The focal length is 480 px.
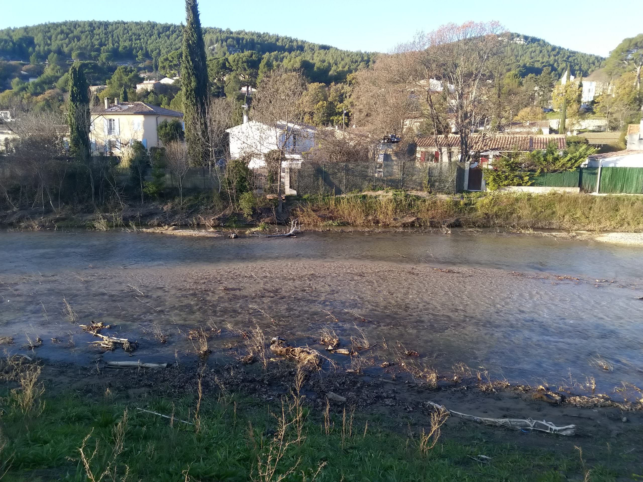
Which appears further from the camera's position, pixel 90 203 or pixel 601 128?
pixel 601 128

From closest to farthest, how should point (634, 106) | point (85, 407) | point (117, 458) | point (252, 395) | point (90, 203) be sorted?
point (117, 458)
point (85, 407)
point (252, 395)
point (90, 203)
point (634, 106)

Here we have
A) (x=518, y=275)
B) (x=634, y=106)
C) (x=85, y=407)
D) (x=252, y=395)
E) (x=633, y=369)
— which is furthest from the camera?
(x=634, y=106)

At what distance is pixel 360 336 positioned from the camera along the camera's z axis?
10.9m

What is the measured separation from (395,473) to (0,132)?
2275 inches

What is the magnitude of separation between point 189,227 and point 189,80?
48.0 feet

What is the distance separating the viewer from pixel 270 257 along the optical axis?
19766mm

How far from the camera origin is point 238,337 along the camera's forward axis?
34.8 ft

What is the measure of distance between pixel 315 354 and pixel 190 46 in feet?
113

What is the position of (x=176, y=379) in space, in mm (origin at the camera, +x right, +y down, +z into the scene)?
(-2458, 2360, 8148)

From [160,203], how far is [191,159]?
4.44 m

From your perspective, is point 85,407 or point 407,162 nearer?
point 85,407

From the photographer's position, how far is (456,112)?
31.6 m

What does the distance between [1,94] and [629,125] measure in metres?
84.9

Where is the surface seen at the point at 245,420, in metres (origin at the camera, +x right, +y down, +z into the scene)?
(-1.01, 2.37, 6.34)

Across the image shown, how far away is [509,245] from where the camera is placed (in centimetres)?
2258

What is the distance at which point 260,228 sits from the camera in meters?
26.1

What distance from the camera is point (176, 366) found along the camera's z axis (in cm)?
888

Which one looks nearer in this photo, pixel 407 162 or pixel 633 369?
pixel 633 369

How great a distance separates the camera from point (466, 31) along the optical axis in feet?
98.2

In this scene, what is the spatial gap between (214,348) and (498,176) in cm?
2424

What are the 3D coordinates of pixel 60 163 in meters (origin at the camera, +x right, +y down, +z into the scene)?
(-16.17, -4.81, 29.80)

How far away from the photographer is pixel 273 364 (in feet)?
29.9
